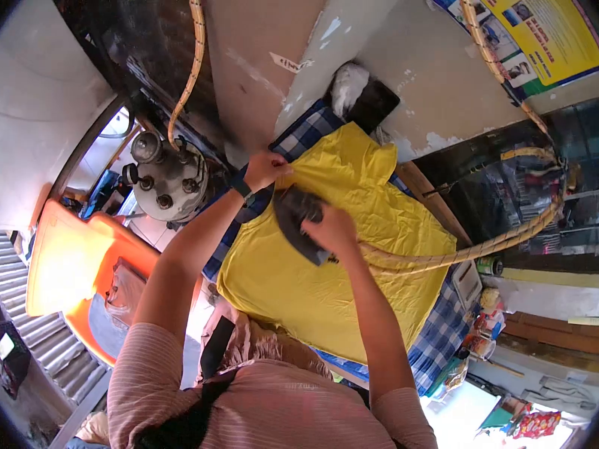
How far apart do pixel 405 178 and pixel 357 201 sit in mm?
224

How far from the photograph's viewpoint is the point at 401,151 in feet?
1.908

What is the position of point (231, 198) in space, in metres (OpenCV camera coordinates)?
(-0.118, -0.046, 0.389)

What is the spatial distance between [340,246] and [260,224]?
0.666 ft

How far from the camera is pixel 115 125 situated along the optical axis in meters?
1.021

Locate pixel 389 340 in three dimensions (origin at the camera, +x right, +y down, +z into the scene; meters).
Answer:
(0.146, 0.192, 0.323)

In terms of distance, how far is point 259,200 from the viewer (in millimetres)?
515

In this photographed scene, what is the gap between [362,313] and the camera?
36.7 cm

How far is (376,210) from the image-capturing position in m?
0.586

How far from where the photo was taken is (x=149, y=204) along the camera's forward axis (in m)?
0.645

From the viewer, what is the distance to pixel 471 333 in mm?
684

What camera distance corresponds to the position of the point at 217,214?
0.374 meters

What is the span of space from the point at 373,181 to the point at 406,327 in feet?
1.483

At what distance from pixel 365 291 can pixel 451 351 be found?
2.296 ft

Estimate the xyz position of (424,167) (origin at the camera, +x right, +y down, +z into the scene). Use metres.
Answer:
(0.403, -0.181, 0.651)

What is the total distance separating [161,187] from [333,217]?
0.589 m

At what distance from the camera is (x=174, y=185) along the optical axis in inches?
26.77
